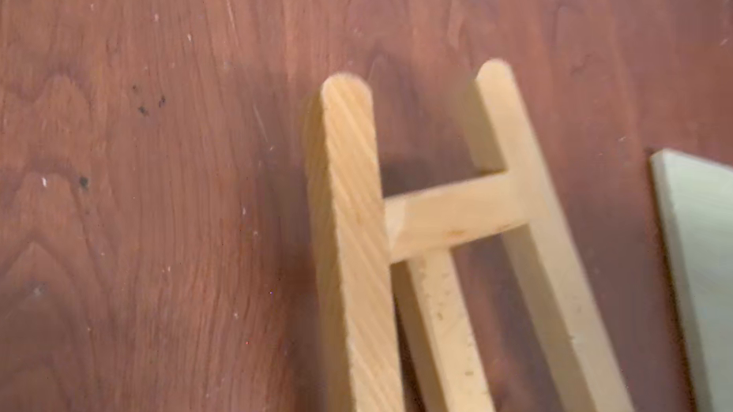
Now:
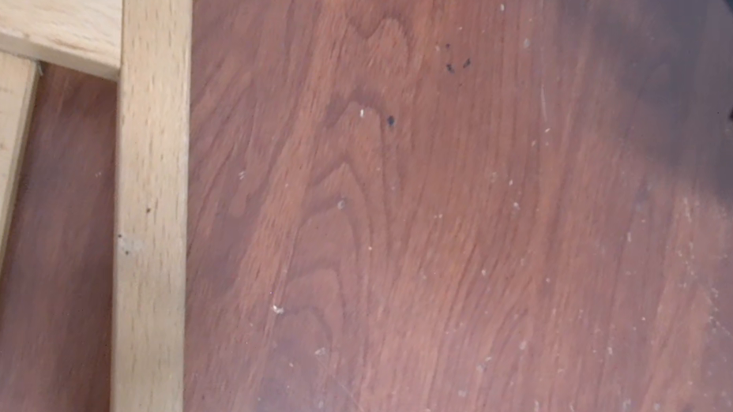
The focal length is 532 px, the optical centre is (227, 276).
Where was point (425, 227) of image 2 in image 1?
[150, 292]
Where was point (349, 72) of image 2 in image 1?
[14, 148]
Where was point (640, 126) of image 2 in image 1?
hidden
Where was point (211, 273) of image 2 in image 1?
out of view
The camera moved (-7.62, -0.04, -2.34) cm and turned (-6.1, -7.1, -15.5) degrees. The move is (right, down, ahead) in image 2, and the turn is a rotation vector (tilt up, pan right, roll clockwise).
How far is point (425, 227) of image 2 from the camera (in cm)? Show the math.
In image 1: (150, 292)
Lens distortion: small
Corrected for the turn = (150, 292) rotated by (6.1, 7.1, 15.5) degrees = (222, 224)
Shift in x = 222 − 425 = -203 px
Pixels from centre = 222 − 227 = -5 px
Depth = (focal length × move right − pixels from centre × move ahead) / shift = (532 × (-7.62) − (-5) × (-2.34)) / (-203) = (-4053.84 − 11.7) / (-203) = -4065.54 / (-203) = 20.0 cm
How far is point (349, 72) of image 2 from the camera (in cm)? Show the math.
In image 1: (14, 148)
Lens distortion: small, but non-square pixels can throw off triangulation
Depth ≈ 19.2 cm
